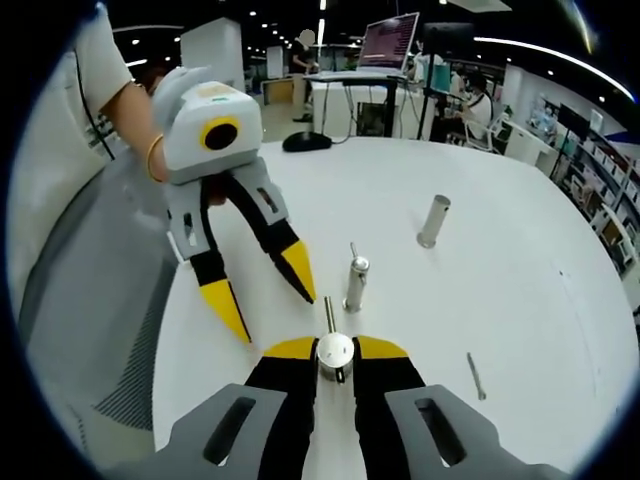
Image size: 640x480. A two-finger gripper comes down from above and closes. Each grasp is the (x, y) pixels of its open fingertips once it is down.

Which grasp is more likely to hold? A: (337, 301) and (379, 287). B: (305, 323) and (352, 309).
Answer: A

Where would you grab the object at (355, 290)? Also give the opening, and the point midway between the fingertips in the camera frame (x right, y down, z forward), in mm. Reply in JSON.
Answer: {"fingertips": [[335, 284], [376, 292]], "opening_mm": 34, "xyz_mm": [20, 35, 165]}

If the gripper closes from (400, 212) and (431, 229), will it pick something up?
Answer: No

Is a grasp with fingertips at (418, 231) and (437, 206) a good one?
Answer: Yes

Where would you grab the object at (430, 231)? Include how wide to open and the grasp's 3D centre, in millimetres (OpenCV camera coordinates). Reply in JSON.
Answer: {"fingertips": [[418, 213], [449, 228]], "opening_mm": 41, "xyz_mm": [118, -26, 220]}

